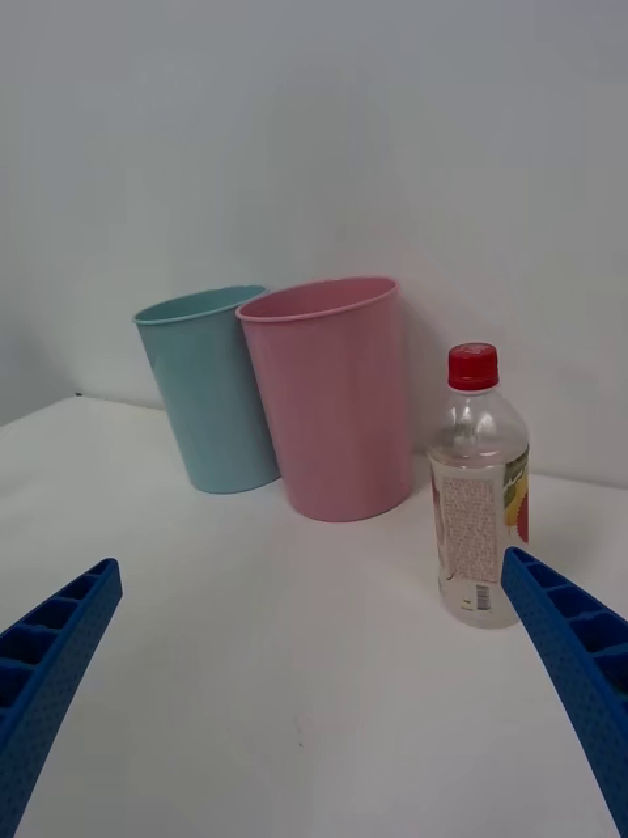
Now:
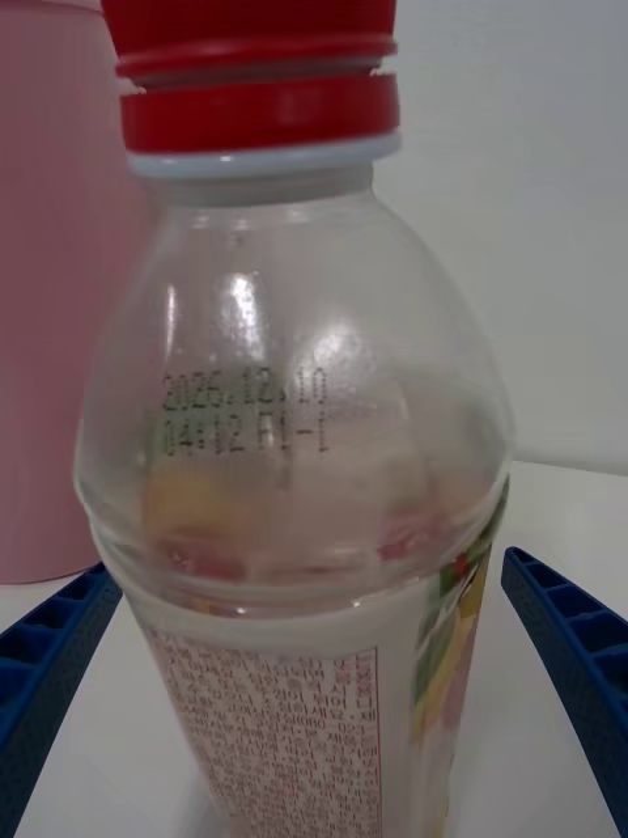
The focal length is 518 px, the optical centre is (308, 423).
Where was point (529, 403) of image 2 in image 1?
[603, 452]
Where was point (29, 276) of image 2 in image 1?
[365, 388]
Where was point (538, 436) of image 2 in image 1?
[610, 472]
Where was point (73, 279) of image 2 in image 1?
[379, 388]
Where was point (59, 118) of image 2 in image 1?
[382, 330]
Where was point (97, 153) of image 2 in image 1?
[392, 339]
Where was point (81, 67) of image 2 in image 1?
[391, 311]
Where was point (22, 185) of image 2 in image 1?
[369, 356]
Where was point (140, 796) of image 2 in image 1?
[403, 590]
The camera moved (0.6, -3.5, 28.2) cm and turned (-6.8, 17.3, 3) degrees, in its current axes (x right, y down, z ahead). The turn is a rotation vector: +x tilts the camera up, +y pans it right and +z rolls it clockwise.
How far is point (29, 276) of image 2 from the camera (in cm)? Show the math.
Match in image 1: (365, 388)
Lens distortion: small
Without the rotation = (365, 388) rotated by (6.8, -17.3, -3) degrees = (203, 325)
Shift in x = 203 - 29 = 174 px
Pixels from centre = 203 - 308 = -105 px
Depth = (focal length * move right - pixels from centre * move ahead) / shift = (518 * 0.6 - (-105) * 28.2) / 174 = (310.8 - (-2961)) / 174 = 3271.8 / 174 = 18.8 cm
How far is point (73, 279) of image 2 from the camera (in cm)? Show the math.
Match in image 1: (379, 388)
Lens distortion: small
Without the rotation = (379, 388) rotated by (6.8, -17.3, -3) degrees = (217, 325)
Shift in x = 217 - 73 = 144 px
Pixels from centre = 217 - 308 = -91 px
Depth = (focal length * move right - pixels from centre * move ahead) / shift = (518 * 0.6 - (-91) * 28.2) / 144 = (310.8 - (-2566.2)) / 144 = 2877 / 144 = 20.0 cm
